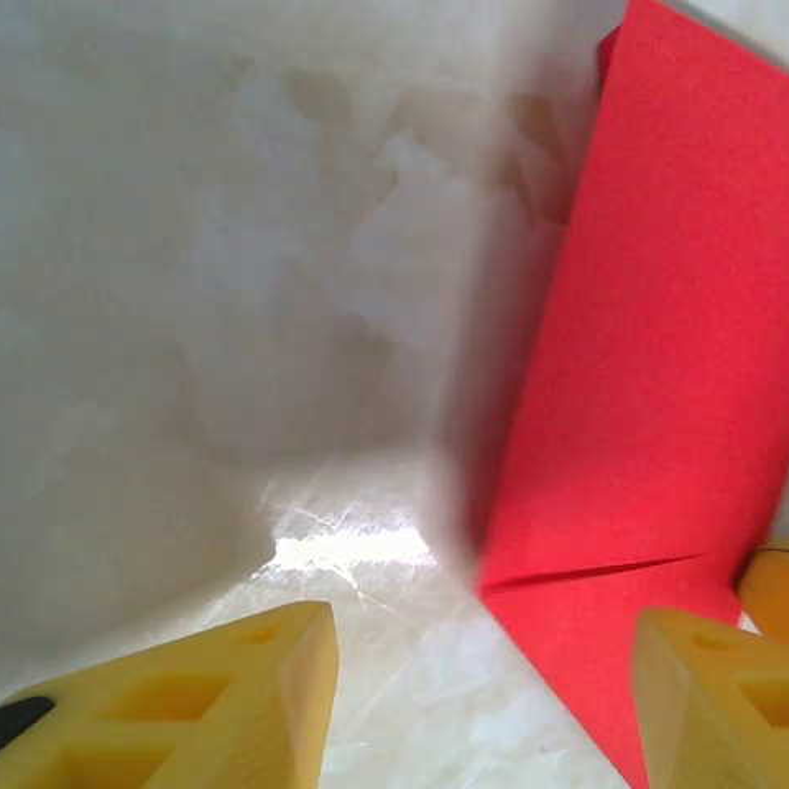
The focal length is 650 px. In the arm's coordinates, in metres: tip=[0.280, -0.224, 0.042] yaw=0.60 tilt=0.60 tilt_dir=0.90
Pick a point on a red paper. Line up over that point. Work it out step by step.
Red paper: at (730, 188)
Spot straight below the gripper: (398, 551)
Offset right in the image ≈ 0.071 m
Offset up in the image ≈ 0.064 m
Image right, in the arm's axes = (cos(yaw), sin(yaw)) = (cos(0.60), sin(0.60)) = (0.825, 0.565)
Image up, in the arm's axes = (-sin(yaw), cos(yaw)) = (-0.565, 0.825)
Move = offset right · image right + offset up · image up = 0.071 · (0.825, 0.565) + 0.064 · (-0.565, 0.825) = (0.022, 0.093) m
New position = tip + move = (0.280, -0.224) + (0.022, 0.093) = (0.302, -0.131) m
Distance to move = √(0.022² + 0.093²) = 0.096 m
Lined up before the move (within 0.02 m)? 0.096 ≥ 0.02, so no
